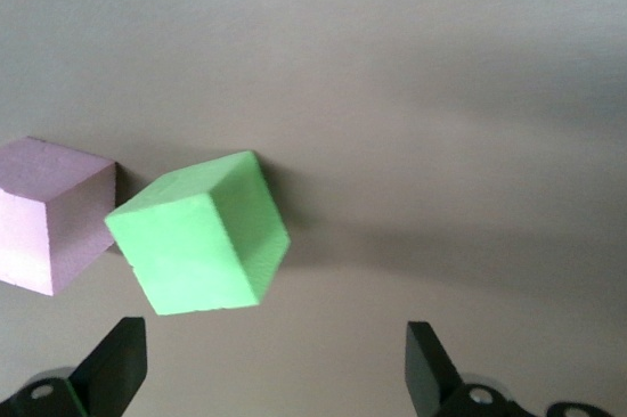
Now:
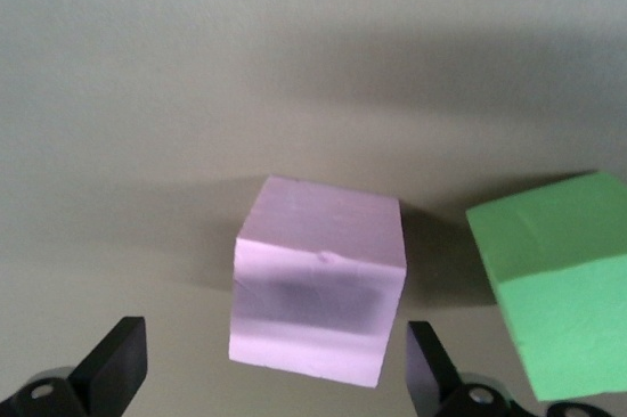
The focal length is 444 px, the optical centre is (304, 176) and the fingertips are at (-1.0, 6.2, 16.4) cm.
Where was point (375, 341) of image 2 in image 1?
[42, 258]
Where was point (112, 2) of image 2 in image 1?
out of view
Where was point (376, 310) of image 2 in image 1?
[35, 234]
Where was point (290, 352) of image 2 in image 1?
out of view
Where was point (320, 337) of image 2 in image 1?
[7, 253]
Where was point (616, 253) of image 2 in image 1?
[174, 200]
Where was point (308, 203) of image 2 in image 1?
[29, 157]
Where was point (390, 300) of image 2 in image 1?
[40, 226]
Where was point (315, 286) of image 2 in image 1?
out of view
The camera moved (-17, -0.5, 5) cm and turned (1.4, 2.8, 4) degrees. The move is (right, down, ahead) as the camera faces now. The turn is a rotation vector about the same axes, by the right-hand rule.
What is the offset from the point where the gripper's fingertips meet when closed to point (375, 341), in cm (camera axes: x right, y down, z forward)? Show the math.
Match in image 1: (42, 258)
Lens distortion: small
Without the rotation = (42, 258) rotated by (-1.4, -2.8, -4) degrees = (17, 292)
Disparity in x = 17 − 375 = -358 px
Pixels from centre = 17 − 304 = -287 px
Depth = (focal length × move right − pixels from centre × move ahead) ÷ disparity = (444 × (-17) − (-287) × 5) ÷ (-358) = (-7548 − (-1435)) ÷ (-358) = -6113 ÷ (-358) = 17.1 cm
Right of the camera = (x − centre x) × depth ÷ focal length = (375 − 304) × 17.1 ÷ 444 = 2.7 cm
Down from the camera = (y − centre y) × depth ÷ focal length = (341 − 176) × 17.1 ÷ 444 = 6.4 cm
Offset = (right, down, depth) − fingertips = (2.7, 6.4, 17.1) − (-1.0, 6.2, 16.4) = (3.7, 0.2, 0.7) cm
Between the fingers? maybe
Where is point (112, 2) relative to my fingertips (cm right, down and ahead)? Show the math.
Match in image 1: out of view, so can't triangulate
Depth by eye ≈ 18.8 cm
Right of the camera = (x − centre x) × depth ÷ focal length = (112 − 304) × 18.8 ÷ 444 = -8.1 cm
Down from the camera = (y − centre y) × depth ÷ focal length = (2 − 176) × 18.8 ÷ 444 = -7.4 cm
Offset = (right, down, depth) − fingertips = (-8.1, -7.4, 18.8) − (-1.0, 6.2, 16.4) = (-7.1, -13.6, 2.4) cm
Between the fingers? no
